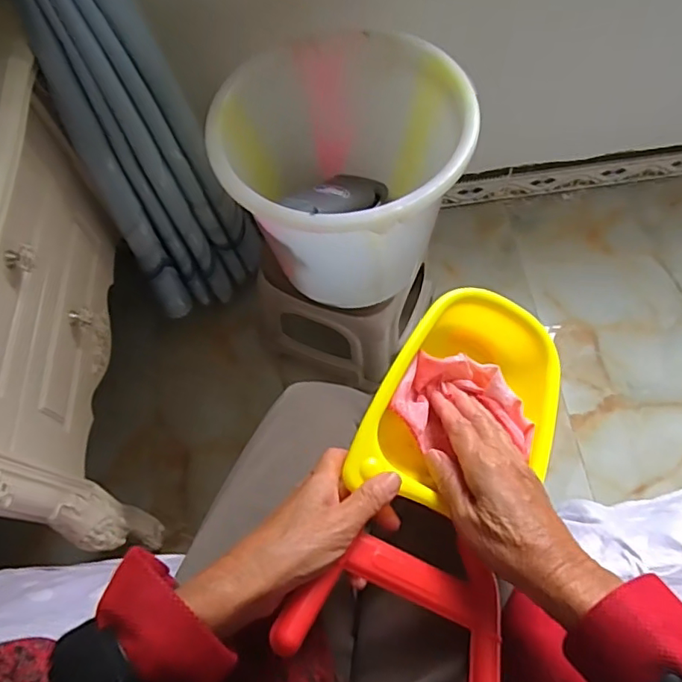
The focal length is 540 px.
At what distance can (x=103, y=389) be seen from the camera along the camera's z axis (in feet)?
3.51

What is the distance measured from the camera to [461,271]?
111.5 centimetres

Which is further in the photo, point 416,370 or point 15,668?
point 416,370

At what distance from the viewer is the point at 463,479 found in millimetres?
346

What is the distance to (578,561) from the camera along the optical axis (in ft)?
0.99

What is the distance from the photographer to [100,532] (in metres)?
0.72

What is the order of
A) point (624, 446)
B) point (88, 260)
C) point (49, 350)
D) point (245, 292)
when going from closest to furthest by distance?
point (49, 350) < point (88, 260) < point (624, 446) < point (245, 292)

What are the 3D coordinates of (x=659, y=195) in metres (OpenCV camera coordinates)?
(0.687, -0.314, 1.174)

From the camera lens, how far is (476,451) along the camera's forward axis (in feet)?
1.13

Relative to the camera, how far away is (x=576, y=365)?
1.03 m

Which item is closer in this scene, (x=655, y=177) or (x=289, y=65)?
(x=289, y=65)

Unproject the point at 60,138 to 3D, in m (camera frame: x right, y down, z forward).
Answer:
(-0.372, -0.268, 0.721)

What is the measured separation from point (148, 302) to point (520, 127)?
81.1cm

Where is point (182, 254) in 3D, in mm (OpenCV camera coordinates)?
(-275, -151, 944)

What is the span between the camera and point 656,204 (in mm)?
1167

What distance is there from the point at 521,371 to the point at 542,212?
2.848 ft

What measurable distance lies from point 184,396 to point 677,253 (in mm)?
1055

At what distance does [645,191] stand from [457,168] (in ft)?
2.64

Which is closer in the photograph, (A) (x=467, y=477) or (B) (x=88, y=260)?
(A) (x=467, y=477)

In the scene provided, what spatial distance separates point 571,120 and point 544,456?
0.91 metres

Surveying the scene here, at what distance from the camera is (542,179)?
116.4 cm

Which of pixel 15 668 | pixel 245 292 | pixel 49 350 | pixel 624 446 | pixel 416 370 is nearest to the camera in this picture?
pixel 15 668

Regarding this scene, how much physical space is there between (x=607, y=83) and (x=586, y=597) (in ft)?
3.40
